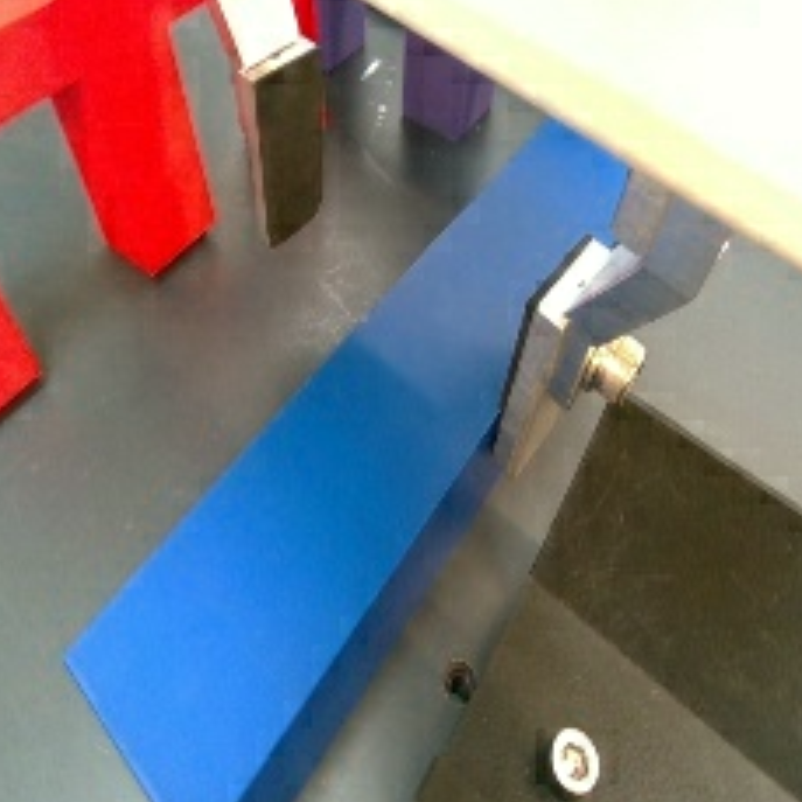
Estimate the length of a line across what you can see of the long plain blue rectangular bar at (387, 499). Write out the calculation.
True size ≈ 5.0 cm
Endpoints: (272, 425), (451, 541)
Size in pixels = √((451 − 272)² + (541 − 425)²) = 213 px
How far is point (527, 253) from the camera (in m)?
0.17
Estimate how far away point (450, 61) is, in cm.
21.7
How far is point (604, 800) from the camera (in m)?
0.11
